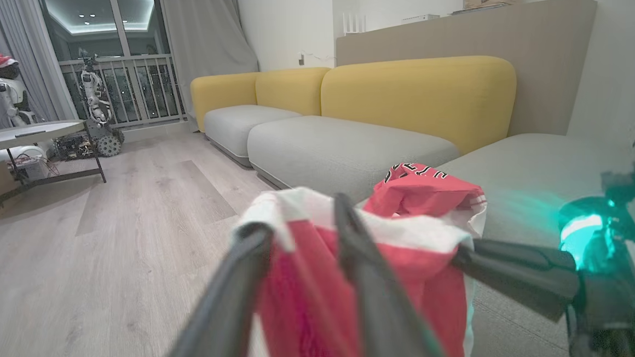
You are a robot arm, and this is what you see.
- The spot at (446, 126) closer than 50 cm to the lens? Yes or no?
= no
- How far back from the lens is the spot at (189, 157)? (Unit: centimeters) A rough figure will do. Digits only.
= 242
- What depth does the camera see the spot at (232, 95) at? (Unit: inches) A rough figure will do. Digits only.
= 112
